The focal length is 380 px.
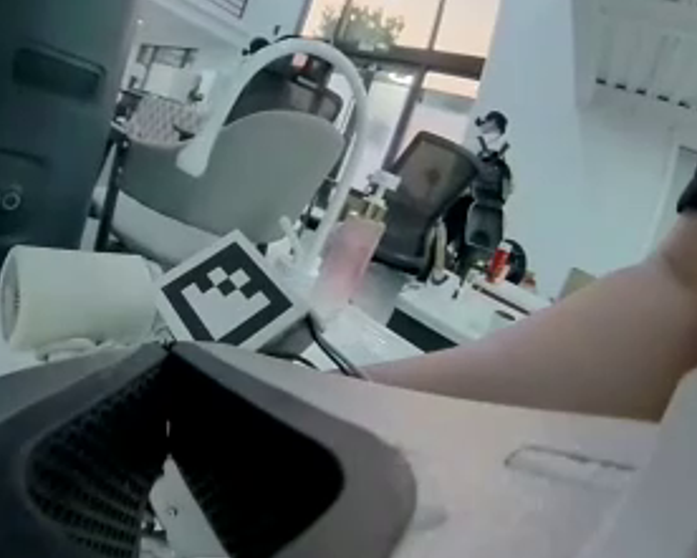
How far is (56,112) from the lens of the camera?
0.32 metres

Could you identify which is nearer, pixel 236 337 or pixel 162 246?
pixel 236 337

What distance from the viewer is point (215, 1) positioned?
4.97 meters

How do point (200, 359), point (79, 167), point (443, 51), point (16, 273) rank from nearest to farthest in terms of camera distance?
point (200, 359) < point (16, 273) < point (79, 167) < point (443, 51)

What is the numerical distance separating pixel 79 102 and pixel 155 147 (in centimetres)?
29.2

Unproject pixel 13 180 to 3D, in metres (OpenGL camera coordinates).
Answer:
(-0.371, 0.090, -0.310)

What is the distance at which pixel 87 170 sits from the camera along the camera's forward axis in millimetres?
410

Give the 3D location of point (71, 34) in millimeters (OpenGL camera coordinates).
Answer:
(-286, 261, -278)

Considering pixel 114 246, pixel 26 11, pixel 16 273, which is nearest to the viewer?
pixel 16 273

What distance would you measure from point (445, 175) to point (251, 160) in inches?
51.95

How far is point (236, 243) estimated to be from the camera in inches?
8.35

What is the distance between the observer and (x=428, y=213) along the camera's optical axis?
1.89 m

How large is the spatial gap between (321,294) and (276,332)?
438 millimetres

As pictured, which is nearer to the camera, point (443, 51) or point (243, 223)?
point (243, 223)

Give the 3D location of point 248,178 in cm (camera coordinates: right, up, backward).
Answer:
(-17.6, 18.2, -68.0)

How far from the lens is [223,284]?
0.20 m

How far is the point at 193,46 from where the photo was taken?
523.5 cm

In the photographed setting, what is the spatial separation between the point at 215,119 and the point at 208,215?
0.41 m

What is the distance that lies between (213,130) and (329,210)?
205 mm

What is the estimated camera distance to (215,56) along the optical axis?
5.62 metres

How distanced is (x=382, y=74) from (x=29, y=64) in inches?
229.52

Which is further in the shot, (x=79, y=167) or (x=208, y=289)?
(x=79, y=167)

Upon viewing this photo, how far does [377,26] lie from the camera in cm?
522.7
